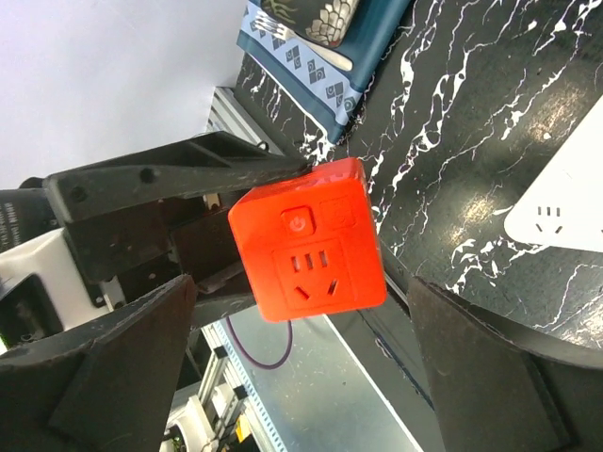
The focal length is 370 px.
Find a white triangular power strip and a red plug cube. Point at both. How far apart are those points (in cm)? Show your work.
White triangular power strip: pixel (558, 212), depth ≈ 27.2 cm
Red plug cube: pixel (304, 233), depth ≈ 15.7 cm
Difference across the image ≈ 18.9 cm
Depth difference = 27.2 - 15.7 = 11.5 cm
Straight-line distance = sqrt(difference across the image^2 + depth difference^2) = sqrt(18.9^2 + 11.5^2) = 22.1 cm
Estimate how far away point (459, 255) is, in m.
0.38
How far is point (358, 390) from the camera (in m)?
0.53
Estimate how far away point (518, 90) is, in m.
0.31
